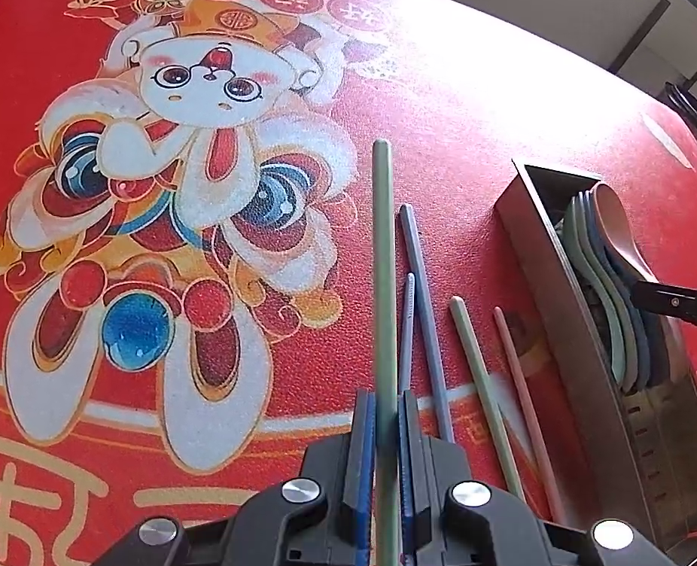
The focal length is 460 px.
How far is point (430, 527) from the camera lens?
71 millimetres

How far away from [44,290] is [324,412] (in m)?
0.149

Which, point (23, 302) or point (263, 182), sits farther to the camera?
point (263, 182)

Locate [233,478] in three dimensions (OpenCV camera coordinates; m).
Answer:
(-0.049, 0.081, 0.178)

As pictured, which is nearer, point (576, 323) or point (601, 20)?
point (576, 323)

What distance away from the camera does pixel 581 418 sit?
0.235 meters

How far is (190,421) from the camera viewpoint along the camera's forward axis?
0.185 metres

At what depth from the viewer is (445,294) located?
0.858 feet

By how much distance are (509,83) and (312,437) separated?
16.17 inches

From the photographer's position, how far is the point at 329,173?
284 mm

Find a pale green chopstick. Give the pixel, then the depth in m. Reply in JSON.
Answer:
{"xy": [384, 264], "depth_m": 0.132}

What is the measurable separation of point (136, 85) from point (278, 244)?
16.4 cm

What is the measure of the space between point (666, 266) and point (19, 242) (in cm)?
49.5

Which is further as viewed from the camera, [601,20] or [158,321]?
[601,20]

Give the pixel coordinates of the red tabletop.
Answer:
(11, 8)

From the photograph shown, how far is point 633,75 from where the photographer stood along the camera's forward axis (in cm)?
129.2

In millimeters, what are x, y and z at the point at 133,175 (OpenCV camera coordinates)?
(-123, -60, 240)

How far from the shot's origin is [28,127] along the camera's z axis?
0.766 ft

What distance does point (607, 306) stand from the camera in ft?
0.884
